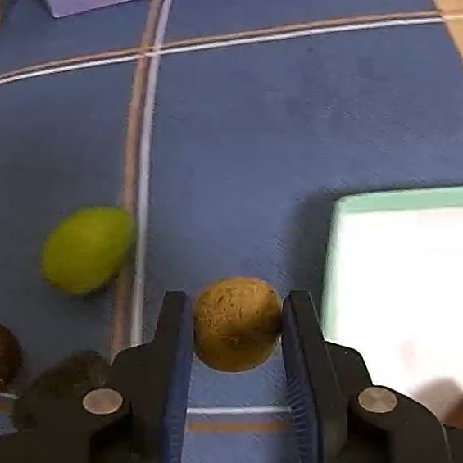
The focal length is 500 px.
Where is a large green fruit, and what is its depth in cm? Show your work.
Location: (90, 244)
Edges: (57, 288), (117, 208)
Apparent size = sqrt((117 - 57)^2 + (288 - 208)^2) = 100 px
True size: about 5.0 cm
Depth = focal length * true size / apparent size = 500 * 5.0 / 100 = 25.0 cm
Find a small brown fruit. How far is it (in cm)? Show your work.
Location: (235, 315)
Edges: (237, 277), (237, 371)
Apparent size = 371 - 277 = 94 px
True size: about 2.5 cm
Depth = focal length * true size / apparent size = 500 * 2.5 / 94 = 13.3 cm
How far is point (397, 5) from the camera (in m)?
0.310
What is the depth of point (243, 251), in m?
0.243
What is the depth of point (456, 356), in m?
0.194
